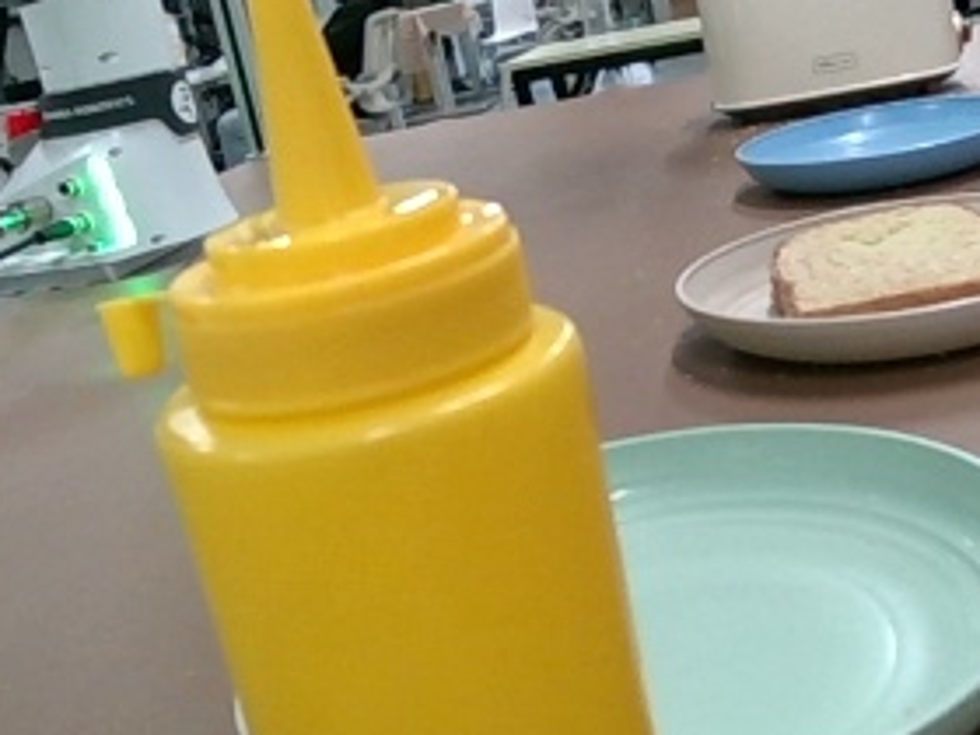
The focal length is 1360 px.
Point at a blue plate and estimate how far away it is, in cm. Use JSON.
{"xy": [911, 155], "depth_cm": 83.0}
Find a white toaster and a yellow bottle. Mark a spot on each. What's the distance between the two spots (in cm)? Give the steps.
White toaster: pixel (831, 12), depth ≈ 119.4 cm
Yellow bottle: pixel (383, 449), depth ≈ 13.1 cm
Gap in the image plane ≈ 34.4 cm
Depth gap = 119.4 − 13.1 = 106.3 cm
Straight-line distance = √(gap in the image plane² + depth gap²) = √(34.4² + 106.3²) = 111.7 cm
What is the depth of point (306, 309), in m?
0.131
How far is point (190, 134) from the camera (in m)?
1.151
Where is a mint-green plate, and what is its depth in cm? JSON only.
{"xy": [841, 589], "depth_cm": 35.5}
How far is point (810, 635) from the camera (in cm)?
33.6
